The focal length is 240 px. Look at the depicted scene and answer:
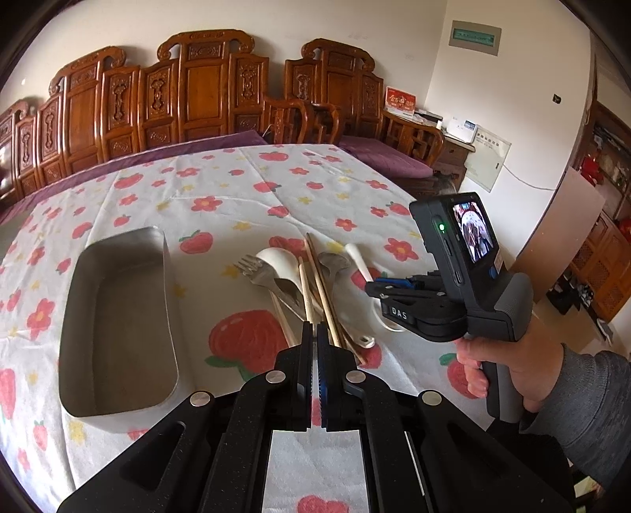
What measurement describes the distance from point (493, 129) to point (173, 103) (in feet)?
6.529

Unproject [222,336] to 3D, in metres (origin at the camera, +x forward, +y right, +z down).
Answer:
(0.218, -0.090, 0.066)

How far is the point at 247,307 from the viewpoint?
0.809 ft

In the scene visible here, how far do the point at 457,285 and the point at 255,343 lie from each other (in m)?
0.182

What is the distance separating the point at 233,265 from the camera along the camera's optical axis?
0.943 ft

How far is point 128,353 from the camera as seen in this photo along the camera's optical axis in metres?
0.177

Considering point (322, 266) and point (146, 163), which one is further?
point (146, 163)

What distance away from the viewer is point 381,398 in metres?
0.067

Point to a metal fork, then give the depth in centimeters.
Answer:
(247, 264), 27.8 centimeters

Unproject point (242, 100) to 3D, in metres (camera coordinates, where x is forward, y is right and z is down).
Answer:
(1.013, -0.381, -0.881)

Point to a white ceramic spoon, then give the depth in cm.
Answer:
[276,259], 26.4 cm

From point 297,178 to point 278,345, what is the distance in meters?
0.382

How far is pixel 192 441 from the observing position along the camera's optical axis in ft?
0.158

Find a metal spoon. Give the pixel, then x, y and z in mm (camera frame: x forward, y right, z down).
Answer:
(333,263), at (313, 24, -7)

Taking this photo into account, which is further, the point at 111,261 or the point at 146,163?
the point at 146,163

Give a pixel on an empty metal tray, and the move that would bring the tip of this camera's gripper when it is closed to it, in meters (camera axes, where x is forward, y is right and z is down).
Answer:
(165, 276), offset (0.063, -0.137, -0.027)

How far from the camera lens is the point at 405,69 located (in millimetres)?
1269

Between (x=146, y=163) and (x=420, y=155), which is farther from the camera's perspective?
(x=420, y=155)

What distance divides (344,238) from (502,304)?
0.853 ft

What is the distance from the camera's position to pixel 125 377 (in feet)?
0.521

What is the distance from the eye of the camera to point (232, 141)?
0.988 meters
